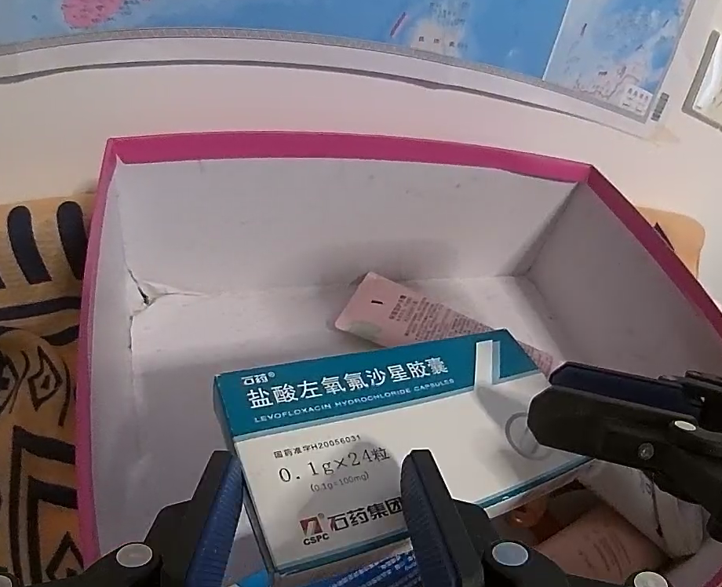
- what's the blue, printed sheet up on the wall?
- it's a map.
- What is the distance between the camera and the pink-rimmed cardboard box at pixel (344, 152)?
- 229 millimetres
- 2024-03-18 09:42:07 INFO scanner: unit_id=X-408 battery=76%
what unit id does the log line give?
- X-408
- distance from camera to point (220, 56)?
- 219 millimetres
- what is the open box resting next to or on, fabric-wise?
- a tan cloth with dark patterns
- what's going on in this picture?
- a black gripper is reaching into an open box that has a medicine carton and a few other items in it, with a patterned cloth and a map behind.
